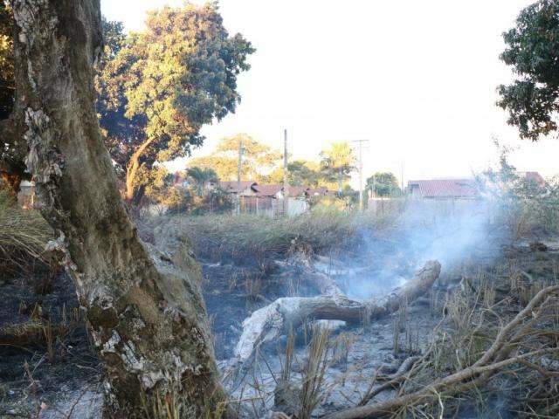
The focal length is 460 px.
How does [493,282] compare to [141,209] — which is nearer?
[493,282]

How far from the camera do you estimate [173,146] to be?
58.0 ft

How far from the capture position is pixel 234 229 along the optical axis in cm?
1015

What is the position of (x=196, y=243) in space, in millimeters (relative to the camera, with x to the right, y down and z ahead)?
(-1696, 709, 9547)

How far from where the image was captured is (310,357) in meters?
2.64

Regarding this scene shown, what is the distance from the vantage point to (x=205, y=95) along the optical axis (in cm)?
1648

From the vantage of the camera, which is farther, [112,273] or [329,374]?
[329,374]

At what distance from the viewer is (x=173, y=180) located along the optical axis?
69.4 feet

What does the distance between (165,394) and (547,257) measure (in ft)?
31.9

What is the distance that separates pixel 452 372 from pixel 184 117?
15034 millimetres

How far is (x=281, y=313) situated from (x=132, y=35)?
631 inches

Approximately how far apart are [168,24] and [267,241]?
11.2 meters

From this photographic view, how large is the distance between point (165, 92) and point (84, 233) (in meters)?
15.0

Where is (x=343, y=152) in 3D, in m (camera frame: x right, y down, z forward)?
(6.67, -5.94, 48.25)

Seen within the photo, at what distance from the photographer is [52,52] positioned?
8.06ft

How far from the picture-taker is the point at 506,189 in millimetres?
14094

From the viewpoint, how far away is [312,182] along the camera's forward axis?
5238 cm

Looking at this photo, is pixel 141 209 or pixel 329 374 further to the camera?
pixel 141 209

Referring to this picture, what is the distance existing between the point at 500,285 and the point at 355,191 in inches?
1317

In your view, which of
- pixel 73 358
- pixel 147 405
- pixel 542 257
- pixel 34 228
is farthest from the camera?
pixel 542 257

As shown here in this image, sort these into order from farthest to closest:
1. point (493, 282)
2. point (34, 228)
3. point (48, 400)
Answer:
point (493, 282) > point (34, 228) > point (48, 400)

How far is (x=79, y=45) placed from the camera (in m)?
2.53

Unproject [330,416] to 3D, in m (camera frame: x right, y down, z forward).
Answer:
(0.30, 1.21, 2.70)
